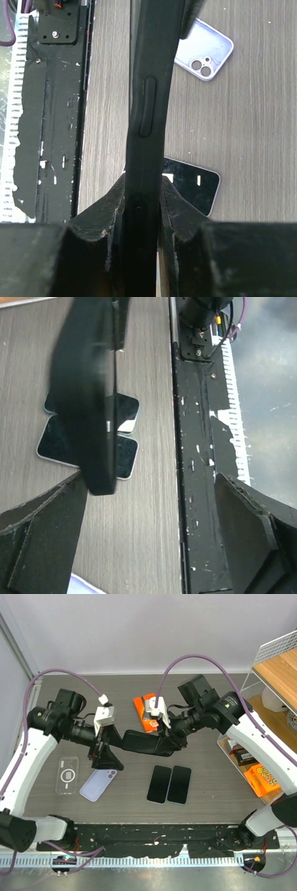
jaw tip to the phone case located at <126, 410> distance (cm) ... 32.0
